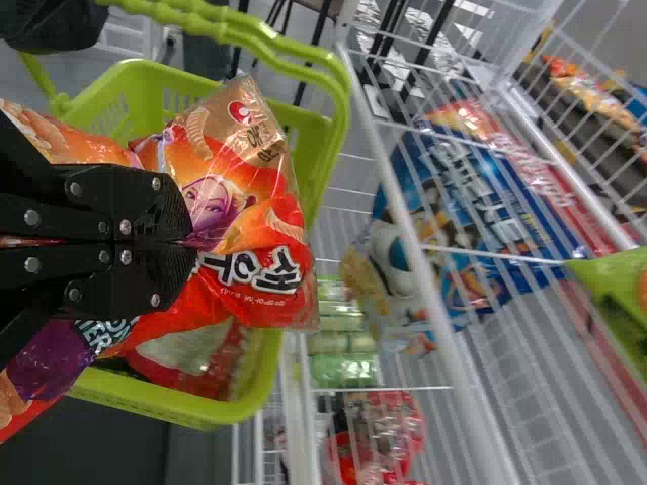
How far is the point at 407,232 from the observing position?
279 millimetres

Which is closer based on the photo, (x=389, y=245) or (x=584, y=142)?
(x=389, y=245)

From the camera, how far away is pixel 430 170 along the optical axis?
0.50 metres

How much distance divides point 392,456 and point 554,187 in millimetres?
385

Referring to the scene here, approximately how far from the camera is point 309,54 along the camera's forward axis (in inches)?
9.75

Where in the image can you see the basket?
(243, 394)

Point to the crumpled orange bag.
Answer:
(268, 201)

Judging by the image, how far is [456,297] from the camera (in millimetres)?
449

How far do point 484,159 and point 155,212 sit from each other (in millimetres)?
413

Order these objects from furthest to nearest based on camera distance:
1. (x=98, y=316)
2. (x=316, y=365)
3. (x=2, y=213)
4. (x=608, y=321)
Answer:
(x=316, y=365) > (x=608, y=321) > (x=98, y=316) > (x=2, y=213)

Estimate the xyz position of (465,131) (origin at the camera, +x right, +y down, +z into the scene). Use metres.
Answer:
(0.177, -0.139, 0.493)

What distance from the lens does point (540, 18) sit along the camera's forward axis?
50.5 cm

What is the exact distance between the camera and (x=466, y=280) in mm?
440

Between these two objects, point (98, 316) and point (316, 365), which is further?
point (316, 365)

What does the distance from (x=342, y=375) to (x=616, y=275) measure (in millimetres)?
544

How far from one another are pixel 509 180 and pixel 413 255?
9.71 inches

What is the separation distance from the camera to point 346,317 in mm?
792

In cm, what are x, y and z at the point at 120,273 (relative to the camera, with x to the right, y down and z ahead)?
(-6.2, 1.0, 12.3)

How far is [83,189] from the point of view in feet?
0.36
